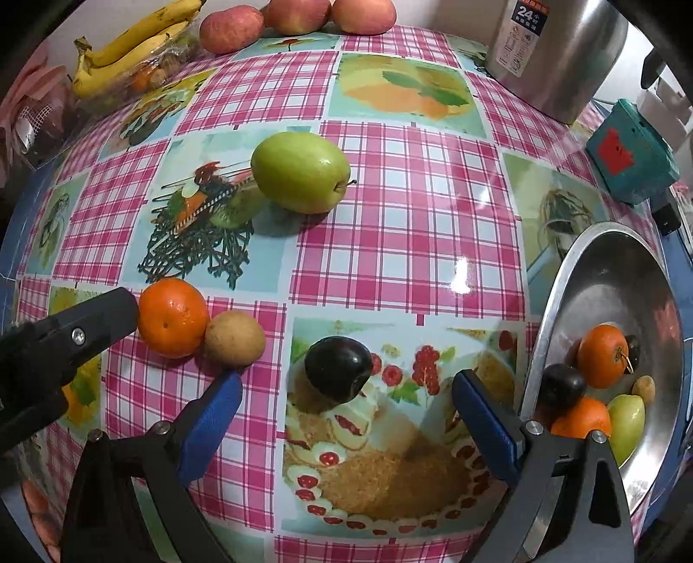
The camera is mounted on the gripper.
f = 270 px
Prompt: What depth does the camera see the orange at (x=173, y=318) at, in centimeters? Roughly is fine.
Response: 9

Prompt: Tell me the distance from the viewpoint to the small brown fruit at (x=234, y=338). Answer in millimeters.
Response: 96

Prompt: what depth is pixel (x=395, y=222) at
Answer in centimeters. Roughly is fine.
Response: 13

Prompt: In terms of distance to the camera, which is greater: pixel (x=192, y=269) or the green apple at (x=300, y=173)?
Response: pixel (x=192, y=269)

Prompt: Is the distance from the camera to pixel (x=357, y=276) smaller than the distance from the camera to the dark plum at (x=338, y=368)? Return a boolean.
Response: False

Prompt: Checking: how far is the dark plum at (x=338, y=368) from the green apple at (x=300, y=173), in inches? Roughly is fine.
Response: 3

